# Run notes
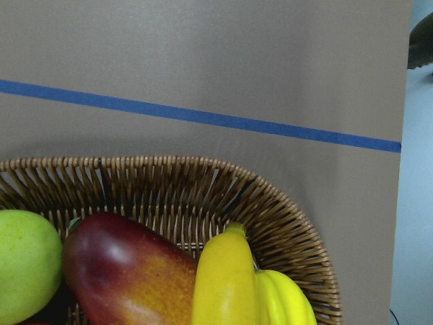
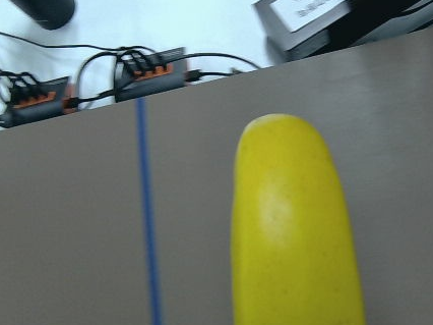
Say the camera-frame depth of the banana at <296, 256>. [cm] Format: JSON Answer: {"estimate_cm": 12.8}
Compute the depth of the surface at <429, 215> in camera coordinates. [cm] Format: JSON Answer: {"estimate_cm": 39.7}
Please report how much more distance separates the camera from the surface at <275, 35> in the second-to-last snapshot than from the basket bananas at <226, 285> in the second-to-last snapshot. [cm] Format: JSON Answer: {"estimate_cm": 11.5}
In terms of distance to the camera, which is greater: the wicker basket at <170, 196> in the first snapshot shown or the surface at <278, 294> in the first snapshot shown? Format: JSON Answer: {"estimate": "wicker basket at <170, 196> in the first snapshot shown"}
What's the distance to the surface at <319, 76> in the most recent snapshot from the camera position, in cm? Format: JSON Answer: {"estimate_cm": 46.4}
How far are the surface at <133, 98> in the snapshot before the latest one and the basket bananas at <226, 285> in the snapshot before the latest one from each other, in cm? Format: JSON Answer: {"estimate_cm": 16.7}
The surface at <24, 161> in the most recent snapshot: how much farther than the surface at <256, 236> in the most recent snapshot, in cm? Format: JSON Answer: {"estimate_cm": 39.5}
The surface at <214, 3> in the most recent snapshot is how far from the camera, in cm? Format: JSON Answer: {"estimate_cm": 65.3}
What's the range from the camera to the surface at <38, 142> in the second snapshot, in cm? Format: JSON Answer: {"estimate_cm": 53.2}
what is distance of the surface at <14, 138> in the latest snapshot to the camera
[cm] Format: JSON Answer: {"estimate_cm": 54.3}
